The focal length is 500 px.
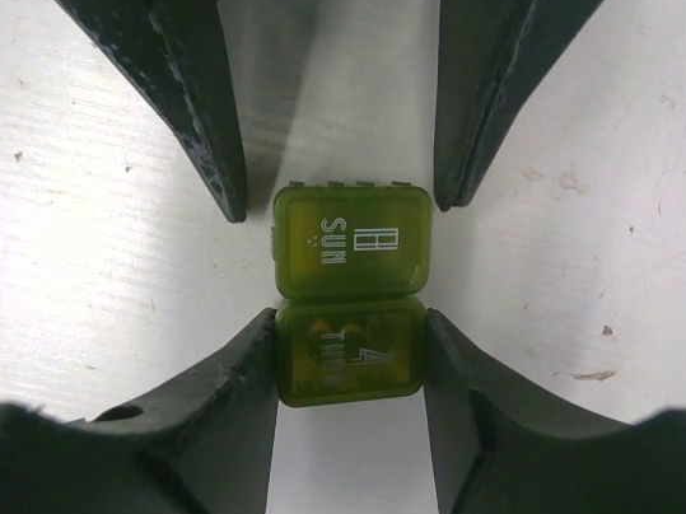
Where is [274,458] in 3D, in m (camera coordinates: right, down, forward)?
(-0.022, 0.065, 0.160)

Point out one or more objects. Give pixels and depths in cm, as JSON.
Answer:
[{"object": "pill box", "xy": [351, 271], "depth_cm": 12.7}]

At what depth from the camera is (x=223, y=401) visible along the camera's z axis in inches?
3.26

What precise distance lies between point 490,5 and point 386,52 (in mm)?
54

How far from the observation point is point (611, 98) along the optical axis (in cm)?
15.6

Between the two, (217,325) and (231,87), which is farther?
(217,325)

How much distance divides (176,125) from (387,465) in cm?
12.4

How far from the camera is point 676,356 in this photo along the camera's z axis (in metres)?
0.171

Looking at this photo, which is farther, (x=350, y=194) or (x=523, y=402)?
(x=350, y=194)

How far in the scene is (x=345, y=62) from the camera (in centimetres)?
14.6

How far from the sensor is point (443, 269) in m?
0.158

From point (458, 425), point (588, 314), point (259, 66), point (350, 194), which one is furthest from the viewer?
point (588, 314)

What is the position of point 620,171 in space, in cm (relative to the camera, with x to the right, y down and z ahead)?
(9.2, -2.8, 16.0)

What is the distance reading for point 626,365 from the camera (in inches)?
6.67

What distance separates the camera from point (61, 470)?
0.141 feet

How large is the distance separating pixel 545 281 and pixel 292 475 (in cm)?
10.5

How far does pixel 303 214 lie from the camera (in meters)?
0.122
